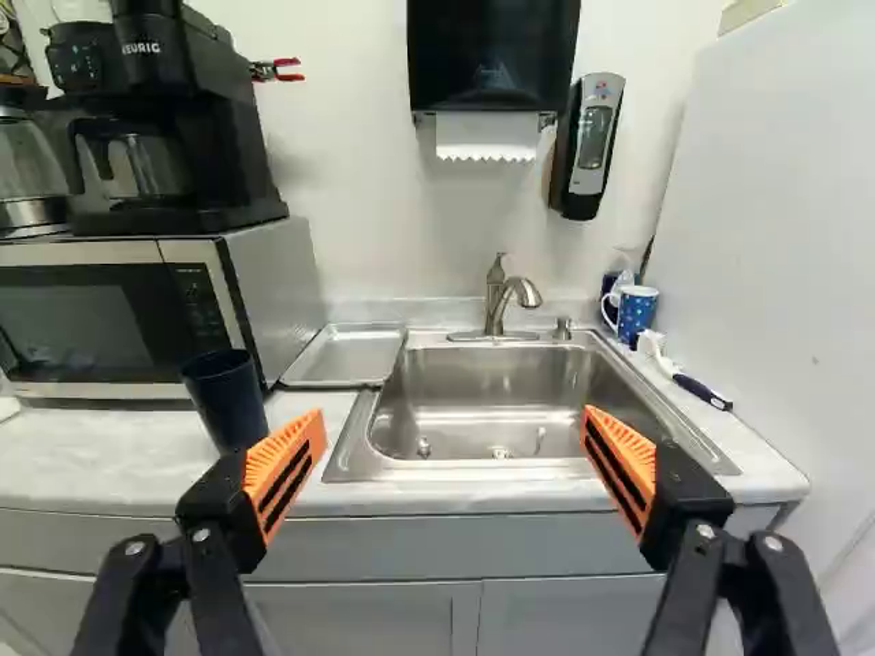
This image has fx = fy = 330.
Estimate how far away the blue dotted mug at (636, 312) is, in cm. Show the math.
Actual size ≈ 11.2 cm
Endpoints: (619, 295), (650, 326)
Size in the image = √((650 − 619)² + (326 − 295)²) = 44 px
Depth = focal length × actual size ÷ size in the image = 330 × 11.2 ÷ 44 = 84.0 cm
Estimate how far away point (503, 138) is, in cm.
64.4
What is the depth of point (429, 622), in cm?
56.5
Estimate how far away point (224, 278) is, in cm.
51.7
